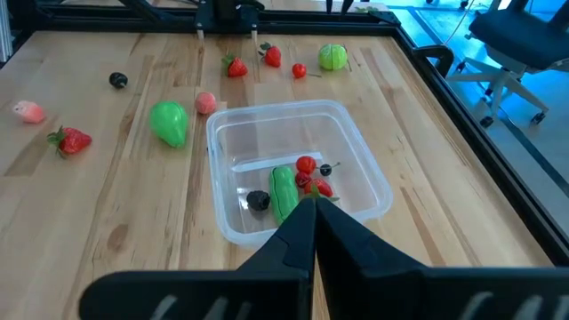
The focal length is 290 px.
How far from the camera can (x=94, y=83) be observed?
1.502 feet

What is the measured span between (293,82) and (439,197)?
29.5 centimetres

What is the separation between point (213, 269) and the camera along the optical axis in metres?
0.291

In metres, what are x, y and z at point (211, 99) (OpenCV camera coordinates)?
(-0.116, -0.092, 0.426)

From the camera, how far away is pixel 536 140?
184.0cm

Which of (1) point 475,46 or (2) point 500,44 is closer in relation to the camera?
(2) point 500,44

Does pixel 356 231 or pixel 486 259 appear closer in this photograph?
pixel 356 231

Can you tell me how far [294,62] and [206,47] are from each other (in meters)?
0.173

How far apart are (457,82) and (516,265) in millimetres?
2269

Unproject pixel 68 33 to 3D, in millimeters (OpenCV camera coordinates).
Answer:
(-423, -244, 544)

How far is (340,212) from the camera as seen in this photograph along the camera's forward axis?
0.091 m

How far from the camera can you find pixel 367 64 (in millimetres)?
566

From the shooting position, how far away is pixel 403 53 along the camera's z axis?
607 mm

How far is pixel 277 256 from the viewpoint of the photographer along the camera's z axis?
63 mm

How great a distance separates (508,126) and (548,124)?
30.9cm

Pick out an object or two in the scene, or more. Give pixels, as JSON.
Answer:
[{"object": "clear tupperware", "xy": [298, 169]}]

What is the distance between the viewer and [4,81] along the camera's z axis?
443mm

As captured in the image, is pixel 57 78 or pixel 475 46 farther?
pixel 475 46
